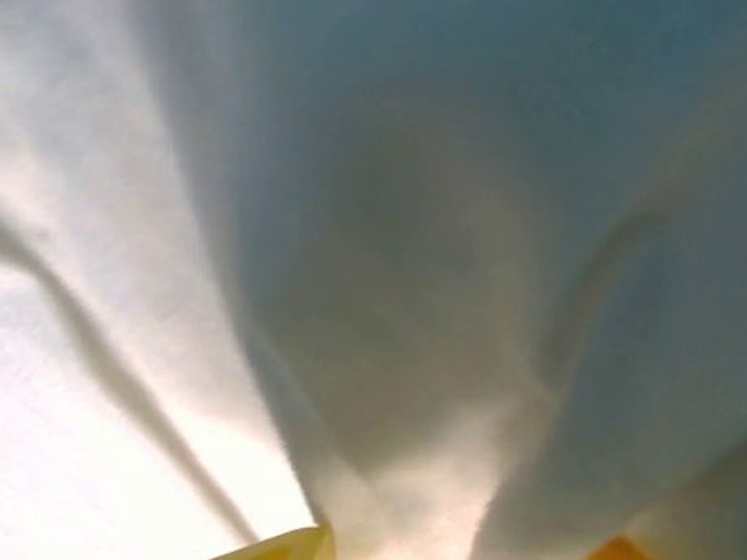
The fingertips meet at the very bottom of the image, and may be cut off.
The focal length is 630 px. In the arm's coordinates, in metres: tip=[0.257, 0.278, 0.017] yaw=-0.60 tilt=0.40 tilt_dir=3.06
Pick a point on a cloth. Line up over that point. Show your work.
Cloth: pixel (436, 244)
Going straight down, the gripper lands at: (450, 530)
Gap right in the picture ≈ -0.003 m
Gap up in the picture ≈ 0.047 m
Picture right, in the arm's axes = (cos(yaw), sin(yaw)) = (cos(-0.60), sin(-0.60)) = (0.825, -0.565)
Picture up, in the arm's axes = (-sin(yaw), cos(yaw)) = (0.565, 0.825)
Move = gap right × picture right + gap up × picture up = -0.003 × (0.825, -0.565) + 0.047 × (0.565, 0.825) = (0.024, 0.040) m
Goal = tip + move = (0.257, 0.278) + (0.024, 0.040) = (0.281, 0.318) m
Distance to move = √(0.024² + 0.040²) = 0.047 m
Already lined up (within 0.02 m)? 0.047 ≥ 0.02, so no
